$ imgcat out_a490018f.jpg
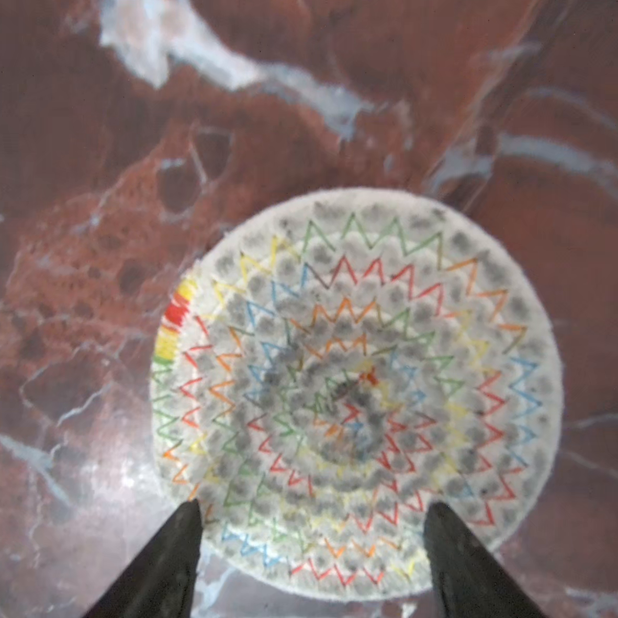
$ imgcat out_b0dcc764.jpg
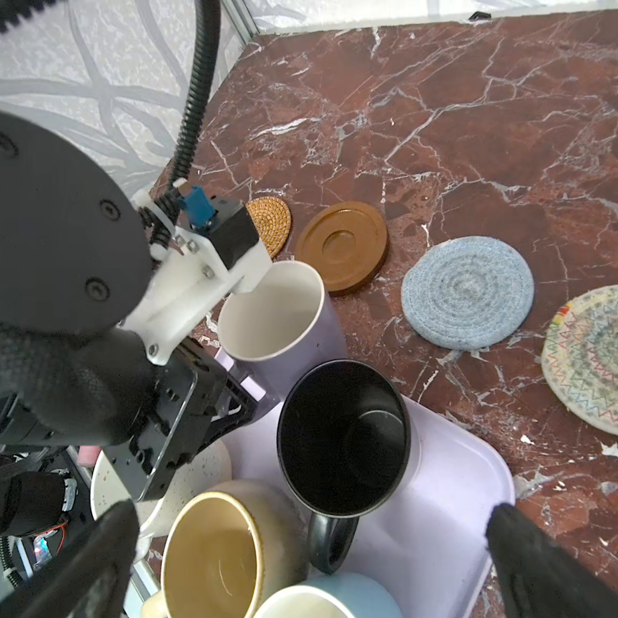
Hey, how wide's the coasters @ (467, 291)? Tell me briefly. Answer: The coasters @ (467, 291) is roughly 10.9 cm across.
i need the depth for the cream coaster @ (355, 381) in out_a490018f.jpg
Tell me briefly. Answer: The estimated depth of the cream coaster @ (355, 381) in out_a490018f.jpg from the camera is 8.7 cm.
